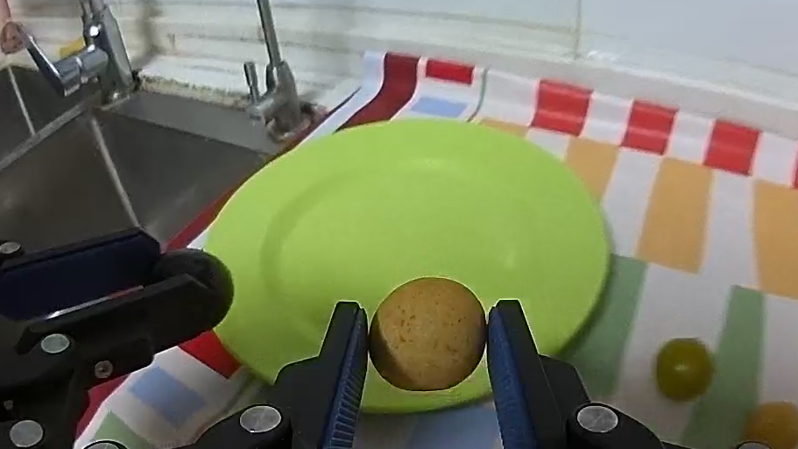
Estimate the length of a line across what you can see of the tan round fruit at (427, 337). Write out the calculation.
Physical size ≈ 2.7 cm
Edge pixels: (427, 276), (427, 391)
Size in the image = 391 - 276 = 115 px
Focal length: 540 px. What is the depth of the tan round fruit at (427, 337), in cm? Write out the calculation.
Depth = focal length * physical size / size in the image = 540 * 2.7 / 115 = 12.7 cm
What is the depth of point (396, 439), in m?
0.21
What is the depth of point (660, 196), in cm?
32.4
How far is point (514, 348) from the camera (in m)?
0.10
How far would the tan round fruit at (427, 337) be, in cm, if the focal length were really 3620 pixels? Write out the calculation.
Depth = focal length * physical size / size in the image = 3620 * 2.7 / 115 = 85.0 cm
